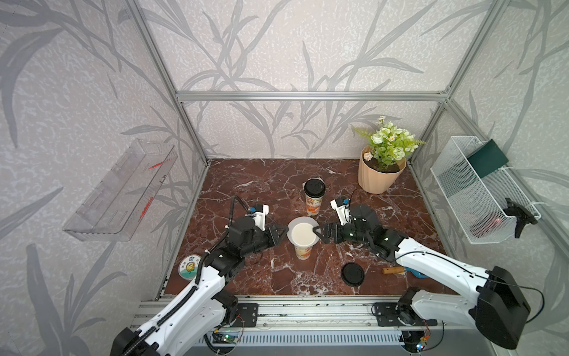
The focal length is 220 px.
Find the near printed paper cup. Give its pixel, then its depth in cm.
(313, 204), 92.0 cm
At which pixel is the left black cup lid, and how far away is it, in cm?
(313, 188), 88.1 cm
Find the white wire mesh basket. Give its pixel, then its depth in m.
(485, 199), 0.645 m
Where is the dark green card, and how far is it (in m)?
(484, 160), 0.740 m
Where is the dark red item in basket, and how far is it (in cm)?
(491, 222), 62.8 cm
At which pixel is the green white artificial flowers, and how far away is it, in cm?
(389, 144), 85.3 cm
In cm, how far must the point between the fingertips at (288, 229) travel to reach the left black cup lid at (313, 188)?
20.4
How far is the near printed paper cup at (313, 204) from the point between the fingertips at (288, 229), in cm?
19.4
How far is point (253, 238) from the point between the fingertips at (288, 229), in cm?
14.7
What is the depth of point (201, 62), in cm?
87.1
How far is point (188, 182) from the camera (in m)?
1.116
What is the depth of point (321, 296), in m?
0.806
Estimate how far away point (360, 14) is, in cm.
75.3
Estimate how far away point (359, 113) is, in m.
1.064
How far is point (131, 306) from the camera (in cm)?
74.1
